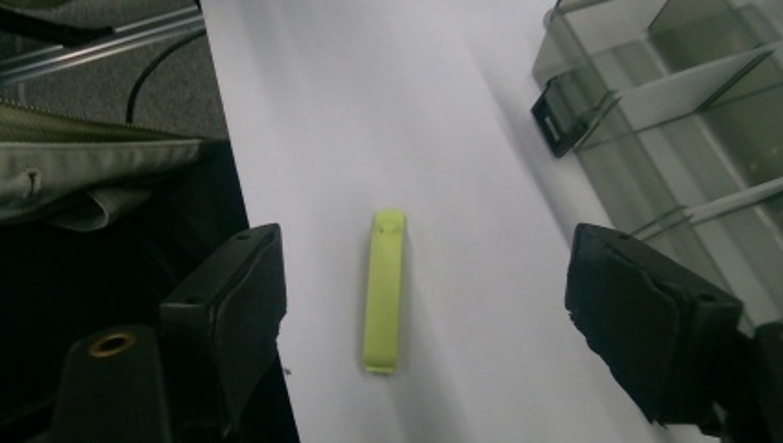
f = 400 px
What's your best estimate of how long the clip at column 385, row 288 is? Round it. Reply in plain English.
Somewhere around 7 cm.
Work out how far the clip at column 385, row 288 is from the box at column 645, row 102. Round it. Reply in plain English.
Just about 13 cm.
